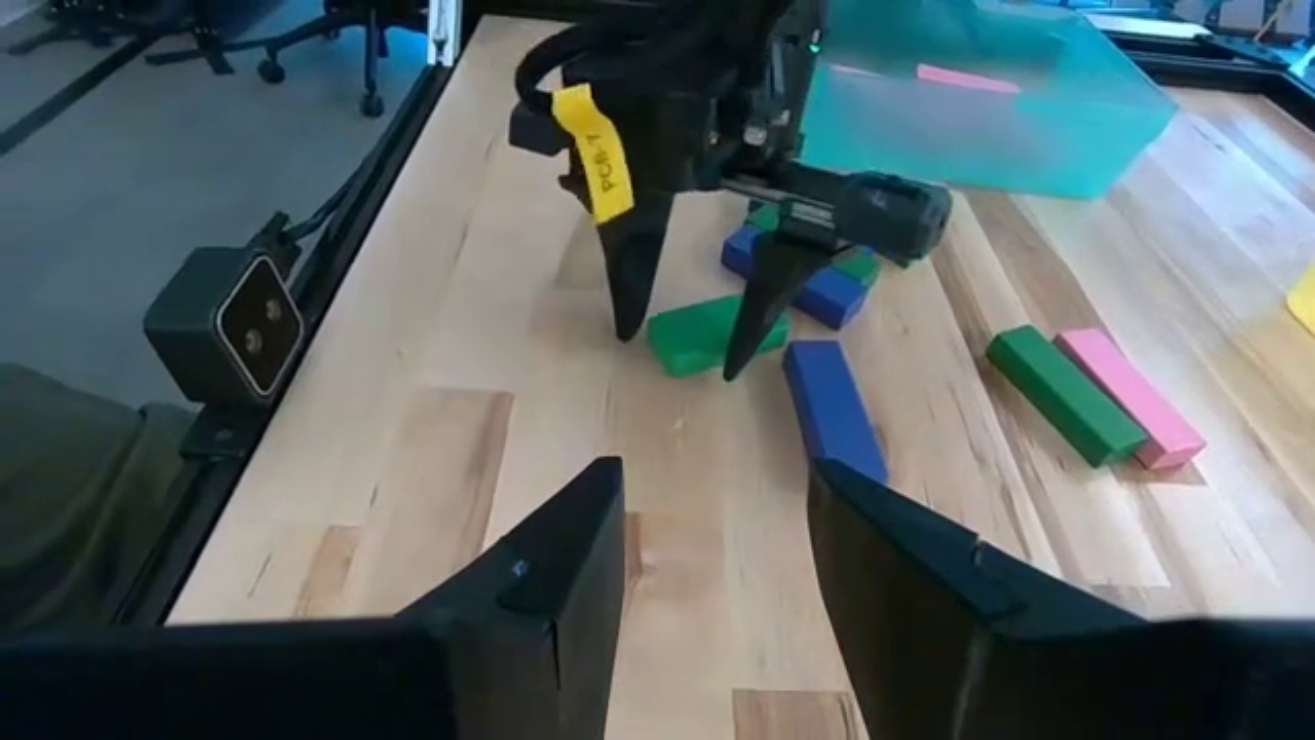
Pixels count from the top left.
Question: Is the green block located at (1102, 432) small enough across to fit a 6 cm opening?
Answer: yes

